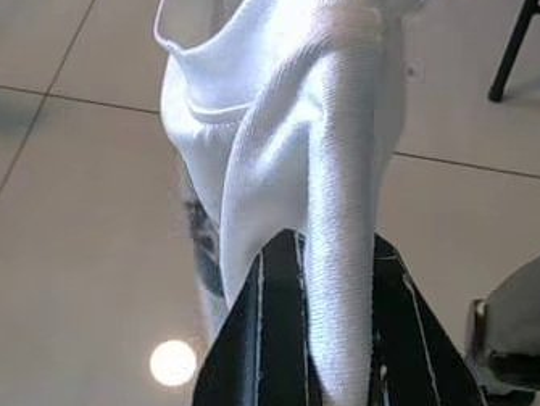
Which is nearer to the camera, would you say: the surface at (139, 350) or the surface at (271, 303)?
surface at (271, 303)
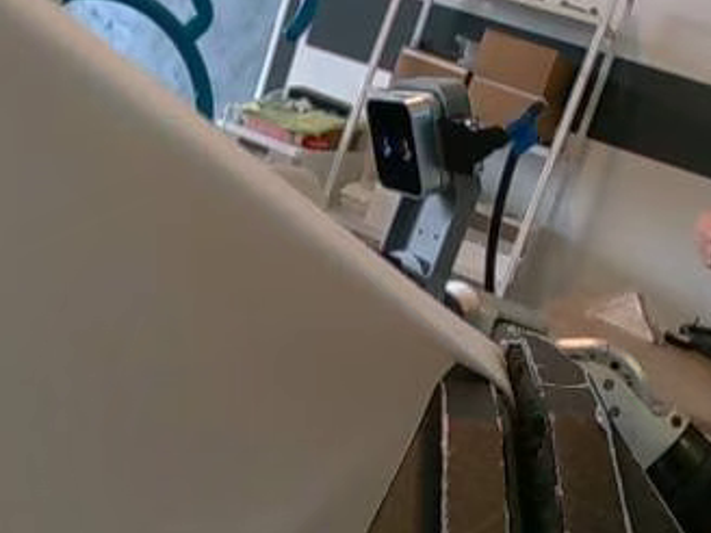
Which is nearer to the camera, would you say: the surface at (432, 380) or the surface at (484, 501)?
surface at (484, 501)
